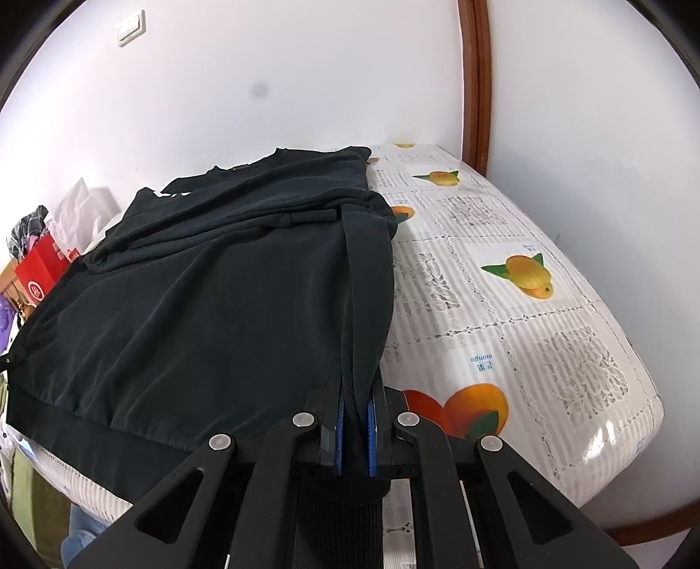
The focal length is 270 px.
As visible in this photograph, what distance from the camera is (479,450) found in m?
0.062

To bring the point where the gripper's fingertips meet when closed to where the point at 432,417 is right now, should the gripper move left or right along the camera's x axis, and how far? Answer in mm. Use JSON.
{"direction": "right", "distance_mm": 45}

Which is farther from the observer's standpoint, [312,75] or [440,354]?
[312,75]

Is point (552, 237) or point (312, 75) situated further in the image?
point (312, 75)

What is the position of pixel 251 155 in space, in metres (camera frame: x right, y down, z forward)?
(-0.254, -0.342, 0.559)

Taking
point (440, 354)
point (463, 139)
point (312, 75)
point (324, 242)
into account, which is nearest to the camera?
point (440, 354)

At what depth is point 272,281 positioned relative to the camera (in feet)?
0.722

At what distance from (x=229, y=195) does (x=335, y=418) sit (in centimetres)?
39.4

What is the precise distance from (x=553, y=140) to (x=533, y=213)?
0.161 m

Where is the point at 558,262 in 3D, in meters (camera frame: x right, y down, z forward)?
(0.221, -0.035, 0.231)

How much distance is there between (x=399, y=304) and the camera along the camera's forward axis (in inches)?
8.03

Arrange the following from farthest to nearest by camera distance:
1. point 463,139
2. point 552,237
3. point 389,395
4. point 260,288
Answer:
point 463,139
point 552,237
point 260,288
point 389,395

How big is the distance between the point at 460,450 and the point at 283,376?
125 mm

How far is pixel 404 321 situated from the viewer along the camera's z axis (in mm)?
192

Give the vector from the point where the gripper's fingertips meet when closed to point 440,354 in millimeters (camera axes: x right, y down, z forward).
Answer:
(56, 4, 42)

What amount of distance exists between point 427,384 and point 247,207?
0.993 ft

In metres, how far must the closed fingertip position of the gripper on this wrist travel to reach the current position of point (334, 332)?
0.055

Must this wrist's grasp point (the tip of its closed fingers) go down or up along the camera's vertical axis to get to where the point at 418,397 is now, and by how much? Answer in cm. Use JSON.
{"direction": "down", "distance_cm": 2.6}

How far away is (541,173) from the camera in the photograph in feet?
1.250

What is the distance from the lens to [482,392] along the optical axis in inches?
5.87

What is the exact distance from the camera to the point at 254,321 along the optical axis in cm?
19.5

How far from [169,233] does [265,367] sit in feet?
0.919

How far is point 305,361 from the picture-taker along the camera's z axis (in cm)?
16.9

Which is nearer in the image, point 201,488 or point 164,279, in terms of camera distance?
point 201,488

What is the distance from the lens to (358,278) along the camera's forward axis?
0.183m

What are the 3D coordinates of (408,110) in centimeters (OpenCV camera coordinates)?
(12.8, -44.5, 53.0)

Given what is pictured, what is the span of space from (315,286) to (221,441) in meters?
0.150
